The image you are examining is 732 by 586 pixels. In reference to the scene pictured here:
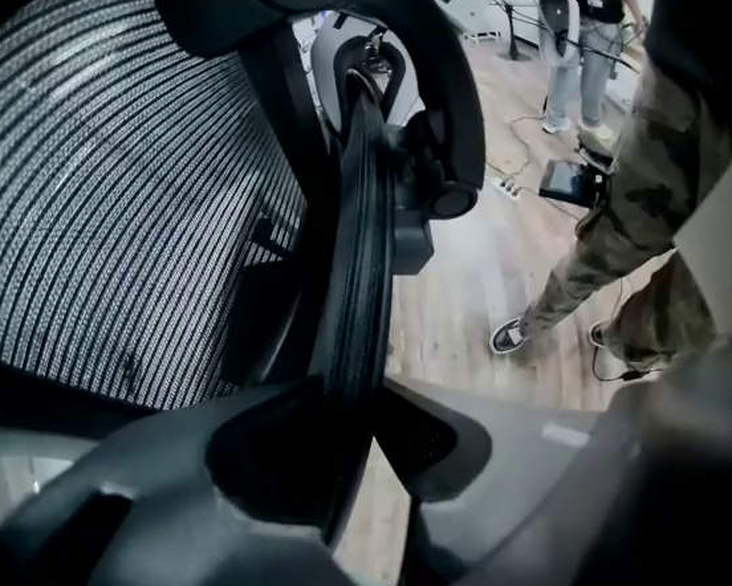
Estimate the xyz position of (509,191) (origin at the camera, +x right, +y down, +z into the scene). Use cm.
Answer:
(84.3, -56.8, 95.9)

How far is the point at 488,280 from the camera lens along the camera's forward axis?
92.6cm

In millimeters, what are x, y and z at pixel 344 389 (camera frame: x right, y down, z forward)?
(-9, 41, 81)

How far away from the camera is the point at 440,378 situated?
0.88 m

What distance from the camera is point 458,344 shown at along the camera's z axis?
35.35 inches

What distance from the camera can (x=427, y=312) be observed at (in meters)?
0.99

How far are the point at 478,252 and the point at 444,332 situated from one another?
44.9 cm

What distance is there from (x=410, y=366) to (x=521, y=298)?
62.4 cm

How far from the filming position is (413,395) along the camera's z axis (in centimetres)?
7.4

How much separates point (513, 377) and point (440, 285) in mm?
549

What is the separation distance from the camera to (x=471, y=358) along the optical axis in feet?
2.81

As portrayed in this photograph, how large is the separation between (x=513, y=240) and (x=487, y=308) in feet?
1.31

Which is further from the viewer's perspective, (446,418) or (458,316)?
(458,316)

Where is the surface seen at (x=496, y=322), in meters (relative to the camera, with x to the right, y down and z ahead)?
(0.609, 0.143, 0.860)

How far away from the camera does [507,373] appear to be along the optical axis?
77.9 cm

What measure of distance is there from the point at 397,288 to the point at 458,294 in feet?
1.03

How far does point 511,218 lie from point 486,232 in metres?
0.18

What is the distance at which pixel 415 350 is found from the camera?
0.96 metres

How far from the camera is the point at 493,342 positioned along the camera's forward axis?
806mm
